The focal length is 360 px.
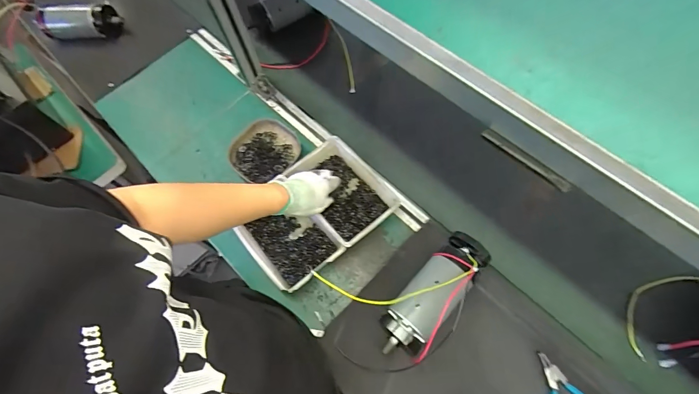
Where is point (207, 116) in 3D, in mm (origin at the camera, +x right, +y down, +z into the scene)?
(-351, -200, 878)

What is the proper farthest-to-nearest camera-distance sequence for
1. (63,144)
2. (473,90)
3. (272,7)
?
(272,7), (63,144), (473,90)

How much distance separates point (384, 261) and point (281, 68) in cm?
55.4

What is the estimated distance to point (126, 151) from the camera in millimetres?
849

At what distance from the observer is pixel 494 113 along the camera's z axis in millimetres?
376

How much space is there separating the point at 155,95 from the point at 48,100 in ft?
0.758

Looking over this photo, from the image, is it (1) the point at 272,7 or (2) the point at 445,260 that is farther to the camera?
(1) the point at 272,7

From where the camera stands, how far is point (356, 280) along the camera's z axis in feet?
2.211

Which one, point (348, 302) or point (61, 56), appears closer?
point (348, 302)

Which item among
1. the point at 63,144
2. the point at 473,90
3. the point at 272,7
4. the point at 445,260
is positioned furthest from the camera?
the point at 272,7

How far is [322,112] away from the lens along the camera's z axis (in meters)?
0.859

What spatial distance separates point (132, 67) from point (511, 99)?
1045 millimetres

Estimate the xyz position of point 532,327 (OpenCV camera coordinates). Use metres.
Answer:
(0.317, 0.226, 0.614)

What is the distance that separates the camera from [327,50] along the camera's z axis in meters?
0.913

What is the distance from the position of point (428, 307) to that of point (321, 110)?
20.17 inches

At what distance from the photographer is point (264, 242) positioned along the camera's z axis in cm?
70.9

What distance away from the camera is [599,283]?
0.644m

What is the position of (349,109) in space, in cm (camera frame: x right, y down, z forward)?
(0.1, -21.5, 87.2)

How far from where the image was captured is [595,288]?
0.646 meters

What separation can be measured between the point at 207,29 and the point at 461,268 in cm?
94.6

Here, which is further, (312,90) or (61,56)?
(61,56)

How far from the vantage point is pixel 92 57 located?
988 millimetres

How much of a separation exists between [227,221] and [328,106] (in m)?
0.457
